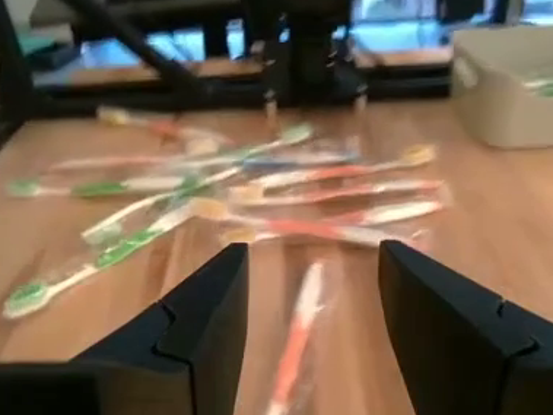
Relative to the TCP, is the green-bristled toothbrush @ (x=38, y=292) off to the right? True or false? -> false
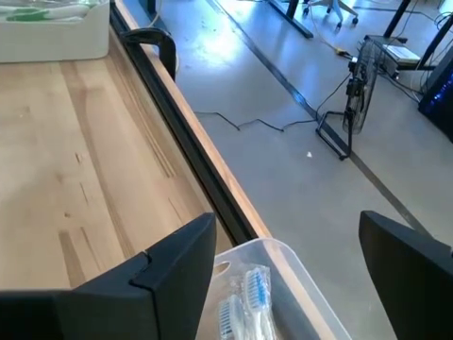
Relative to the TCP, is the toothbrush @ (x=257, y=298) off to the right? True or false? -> false
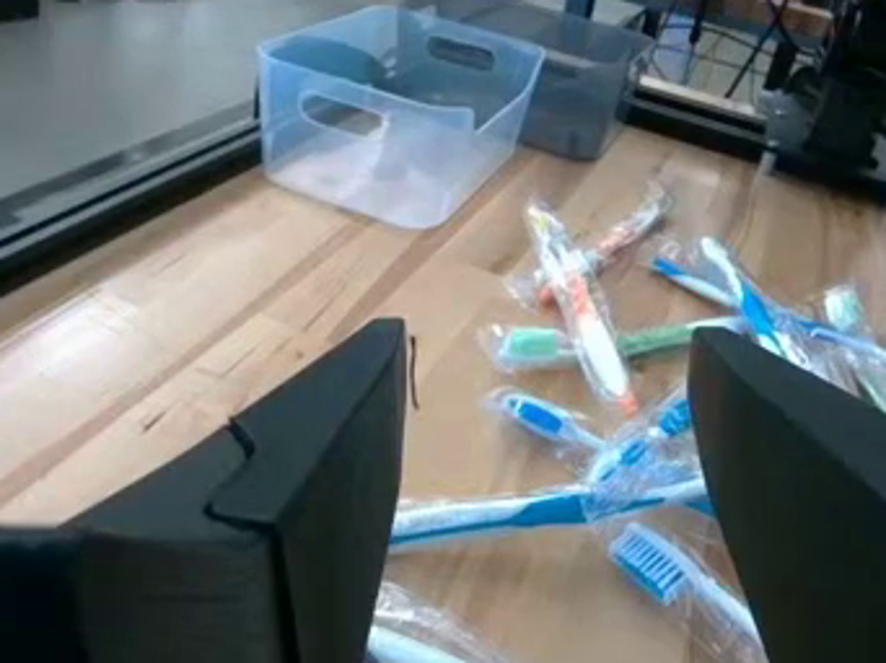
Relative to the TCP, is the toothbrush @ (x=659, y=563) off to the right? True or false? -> true
